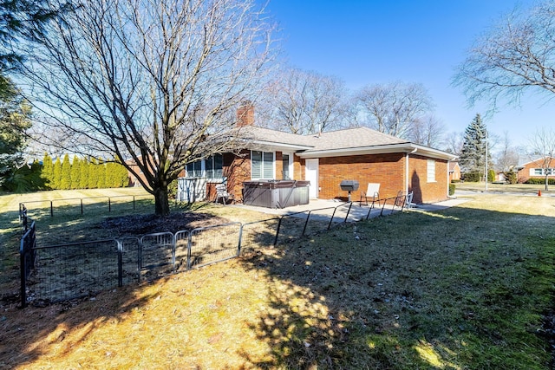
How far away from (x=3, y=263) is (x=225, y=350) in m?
5.38

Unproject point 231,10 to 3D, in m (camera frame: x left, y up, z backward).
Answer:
(1.32, 4.96, -7.55)

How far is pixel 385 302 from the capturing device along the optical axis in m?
3.60

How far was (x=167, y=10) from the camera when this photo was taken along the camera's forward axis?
6945 mm

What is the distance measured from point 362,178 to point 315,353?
1221cm

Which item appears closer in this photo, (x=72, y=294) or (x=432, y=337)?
(x=432, y=337)

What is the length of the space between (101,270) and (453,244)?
7559mm

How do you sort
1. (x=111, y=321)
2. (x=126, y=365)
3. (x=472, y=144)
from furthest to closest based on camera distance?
(x=472, y=144) > (x=111, y=321) > (x=126, y=365)

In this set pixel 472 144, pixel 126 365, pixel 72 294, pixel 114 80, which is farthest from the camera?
pixel 472 144

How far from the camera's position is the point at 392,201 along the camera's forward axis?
42.4 feet

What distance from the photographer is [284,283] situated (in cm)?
422

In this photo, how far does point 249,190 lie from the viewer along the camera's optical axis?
504 inches

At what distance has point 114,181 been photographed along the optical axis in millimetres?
28125

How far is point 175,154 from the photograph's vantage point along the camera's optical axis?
8.48 metres

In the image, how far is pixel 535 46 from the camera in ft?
33.8

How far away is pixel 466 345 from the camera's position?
2.69m

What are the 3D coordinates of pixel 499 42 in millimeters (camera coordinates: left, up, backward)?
(-9243, 5946, -11031)

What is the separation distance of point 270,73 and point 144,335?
7882 millimetres

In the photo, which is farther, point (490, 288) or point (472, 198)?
point (472, 198)

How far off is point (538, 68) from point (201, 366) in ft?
49.7

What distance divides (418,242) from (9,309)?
7.61m

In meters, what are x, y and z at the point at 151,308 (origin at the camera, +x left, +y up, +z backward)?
(1.62, -1.59, -3.41)

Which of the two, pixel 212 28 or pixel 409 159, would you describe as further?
pixel 409 159
